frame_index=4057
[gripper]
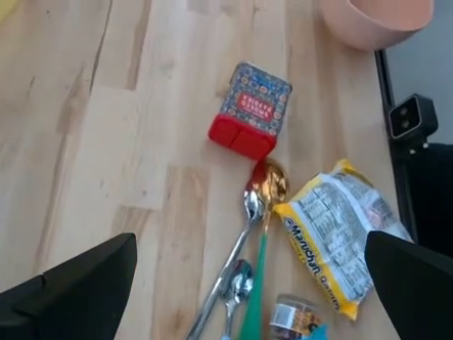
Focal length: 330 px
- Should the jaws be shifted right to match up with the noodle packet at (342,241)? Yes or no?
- yes
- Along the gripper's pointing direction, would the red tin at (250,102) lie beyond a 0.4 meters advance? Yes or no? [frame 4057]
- no
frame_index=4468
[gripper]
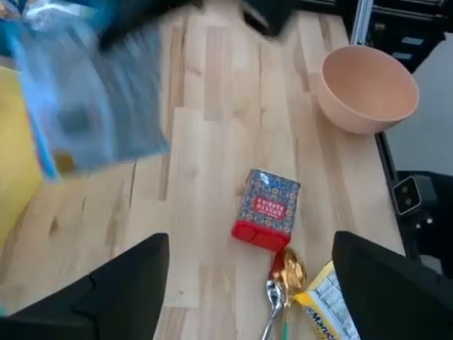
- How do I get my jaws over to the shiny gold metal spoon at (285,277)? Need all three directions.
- 0.064 meters right, 0.174 meters down and 0.231 meters forward
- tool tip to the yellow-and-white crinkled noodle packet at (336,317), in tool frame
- 0.112 meters right, 0.194 meters down and 0.185 meters forward
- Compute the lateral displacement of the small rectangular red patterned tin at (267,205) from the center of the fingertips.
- 0.043 meters right
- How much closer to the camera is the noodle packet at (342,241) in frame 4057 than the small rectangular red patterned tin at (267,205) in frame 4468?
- 0.080 meters
